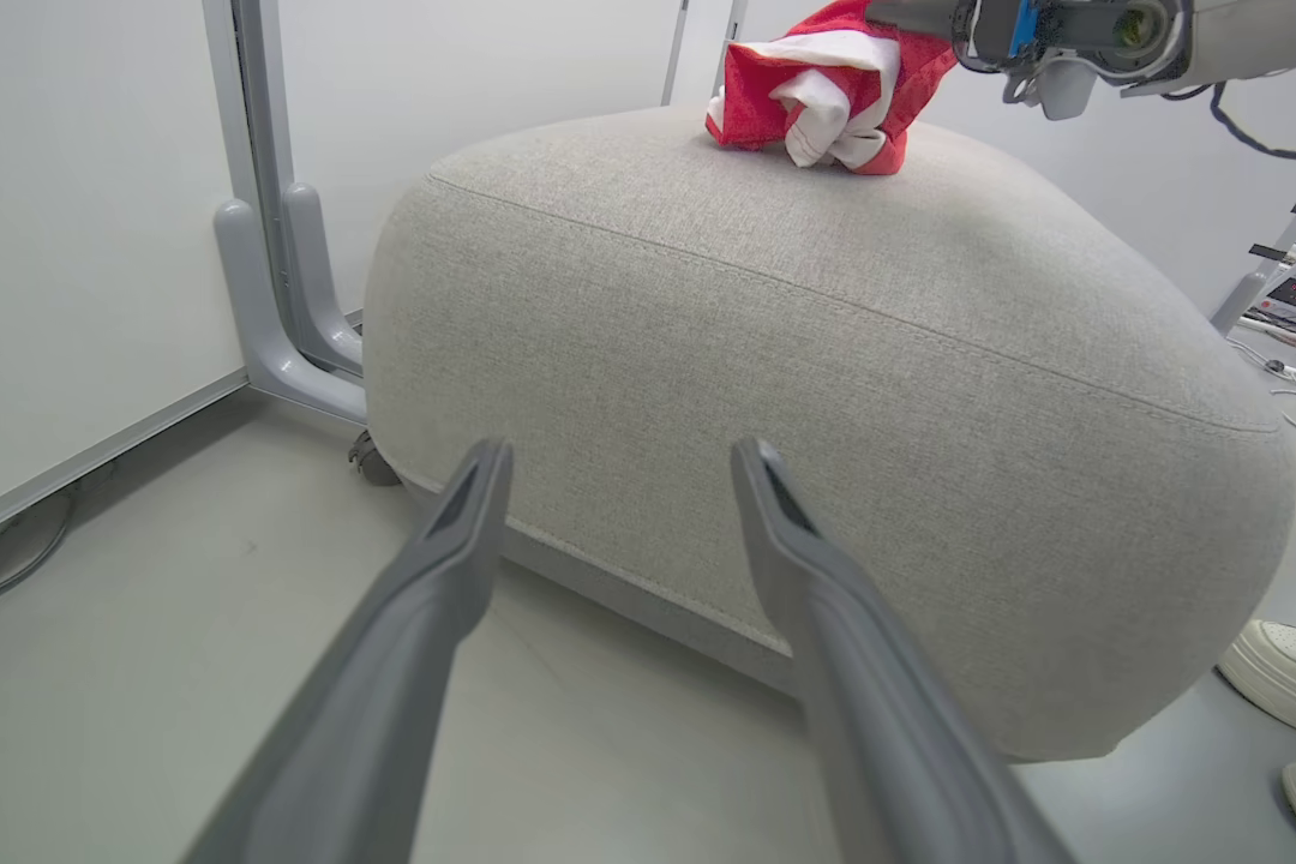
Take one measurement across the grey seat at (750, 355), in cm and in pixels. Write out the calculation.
True size: about 52.2 cm
Edges: (405, 191), (1261, 598)
Apparent size = sqrt((1261 - 405)^2 + (598 - 191)^2) = 948 px
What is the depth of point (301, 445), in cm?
62.7
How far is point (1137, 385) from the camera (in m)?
0.26
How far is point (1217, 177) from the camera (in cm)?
107.7
